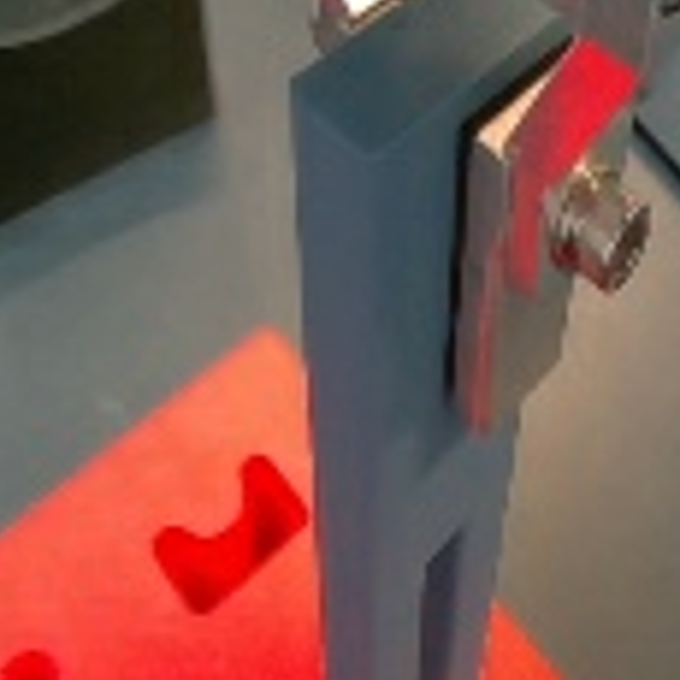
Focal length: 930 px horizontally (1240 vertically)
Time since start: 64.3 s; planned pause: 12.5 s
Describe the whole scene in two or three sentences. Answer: A blue-grey upright bar stands in the middle, with a metal plate and a bolt fixed to its right side. Behind it lies a flat red piece with a shaped cut-out, on a grey surface. Part of a dark object shows in the top left corner.
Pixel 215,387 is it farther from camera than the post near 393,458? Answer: Yes.
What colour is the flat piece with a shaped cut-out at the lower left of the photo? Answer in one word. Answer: Red
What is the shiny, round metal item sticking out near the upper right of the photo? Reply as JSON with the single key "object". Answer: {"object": "bolt"}
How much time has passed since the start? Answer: 64.3 seconds
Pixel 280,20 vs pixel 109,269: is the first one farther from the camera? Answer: Yes.
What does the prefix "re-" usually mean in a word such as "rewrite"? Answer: It usually means "again".
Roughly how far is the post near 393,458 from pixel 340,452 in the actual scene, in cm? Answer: 0.9 cm.
